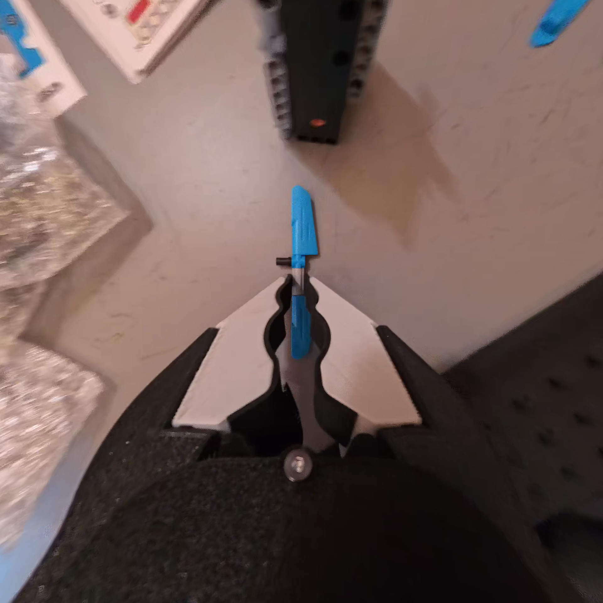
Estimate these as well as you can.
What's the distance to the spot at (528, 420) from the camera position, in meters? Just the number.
0.138
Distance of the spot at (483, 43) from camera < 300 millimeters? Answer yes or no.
Yes
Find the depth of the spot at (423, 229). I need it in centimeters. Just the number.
14.9
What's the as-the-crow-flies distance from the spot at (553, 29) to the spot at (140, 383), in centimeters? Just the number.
31.1
